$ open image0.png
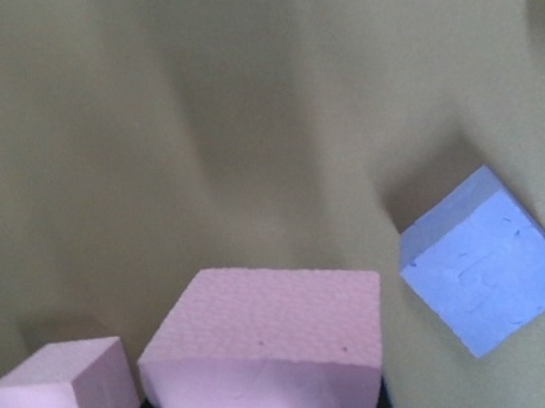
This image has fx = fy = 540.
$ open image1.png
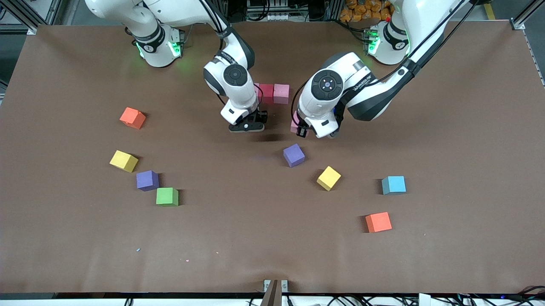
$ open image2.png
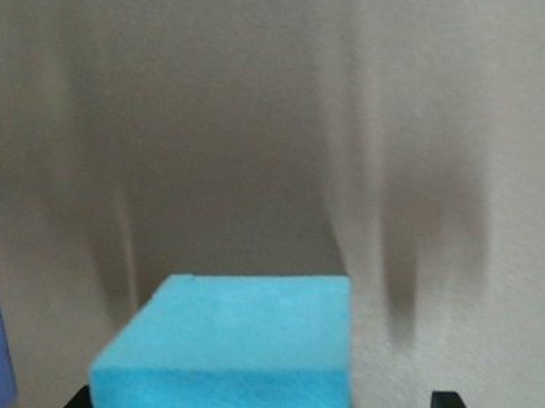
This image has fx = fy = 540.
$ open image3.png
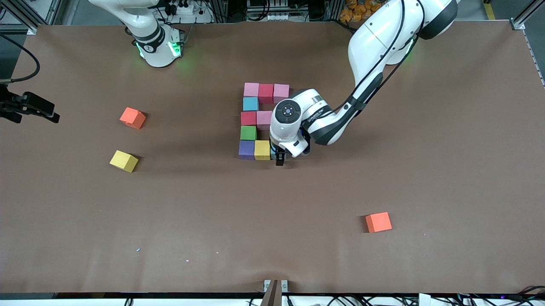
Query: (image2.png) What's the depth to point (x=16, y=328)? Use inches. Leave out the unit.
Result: 7.5
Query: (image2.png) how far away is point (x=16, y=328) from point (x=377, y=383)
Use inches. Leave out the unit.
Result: 5.0
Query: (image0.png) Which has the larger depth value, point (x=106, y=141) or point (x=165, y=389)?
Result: point (x=106, y=141)
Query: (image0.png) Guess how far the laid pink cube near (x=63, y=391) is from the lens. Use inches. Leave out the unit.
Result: 12.9
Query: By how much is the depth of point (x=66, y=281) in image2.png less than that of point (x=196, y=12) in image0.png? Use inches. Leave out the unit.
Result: 4.8
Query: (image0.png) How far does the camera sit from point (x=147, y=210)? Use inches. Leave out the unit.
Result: 13.7
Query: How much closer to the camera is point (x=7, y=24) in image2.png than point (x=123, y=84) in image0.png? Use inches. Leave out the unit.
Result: 6.3
